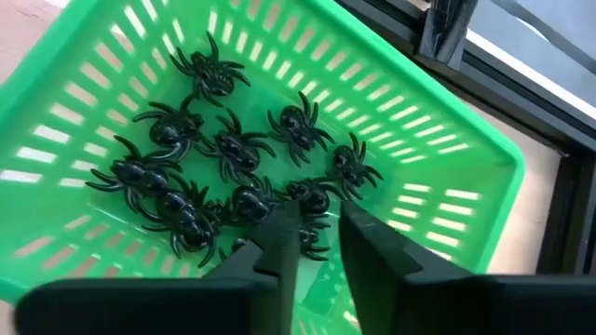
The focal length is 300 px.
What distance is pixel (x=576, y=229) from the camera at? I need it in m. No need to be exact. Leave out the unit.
0.18
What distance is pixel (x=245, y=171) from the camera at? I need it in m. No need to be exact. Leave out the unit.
0.14
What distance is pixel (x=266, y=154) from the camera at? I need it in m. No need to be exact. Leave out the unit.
0.14
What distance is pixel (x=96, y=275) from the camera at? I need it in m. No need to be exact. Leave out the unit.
0.09
